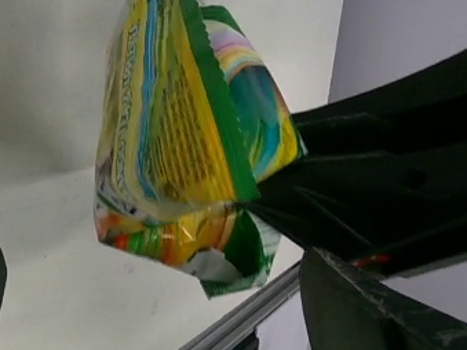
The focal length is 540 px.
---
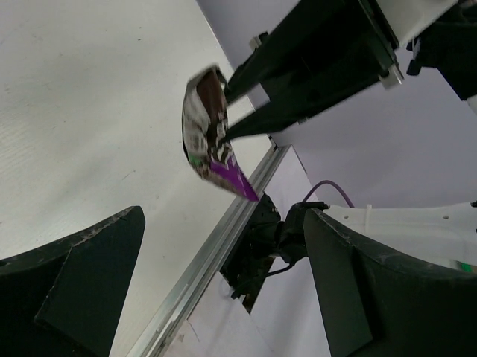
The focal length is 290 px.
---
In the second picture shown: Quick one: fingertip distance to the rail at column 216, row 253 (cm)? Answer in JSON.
{"estimate_cm": 33.4}

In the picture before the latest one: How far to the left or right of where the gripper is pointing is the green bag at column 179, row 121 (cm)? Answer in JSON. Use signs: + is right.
{"right_cm": 0.8}

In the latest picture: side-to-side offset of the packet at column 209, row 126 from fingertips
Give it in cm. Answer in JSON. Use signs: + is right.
{"right_cm": -0.9}

